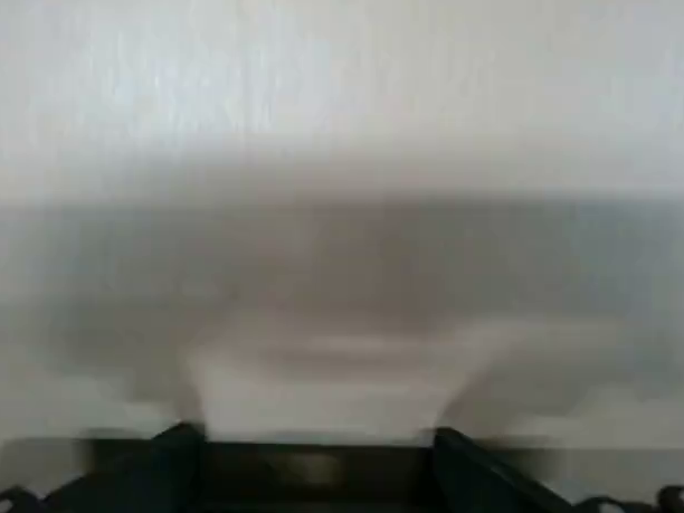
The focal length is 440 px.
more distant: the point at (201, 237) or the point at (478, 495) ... The point at (201, 237).
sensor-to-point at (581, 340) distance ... 0.117 m.
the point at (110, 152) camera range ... 0.114 m.
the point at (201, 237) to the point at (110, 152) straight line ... 0.032 m.
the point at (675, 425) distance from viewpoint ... 0.120 m.
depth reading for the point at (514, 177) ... 0.110 m.
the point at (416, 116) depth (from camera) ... 0.109 m.
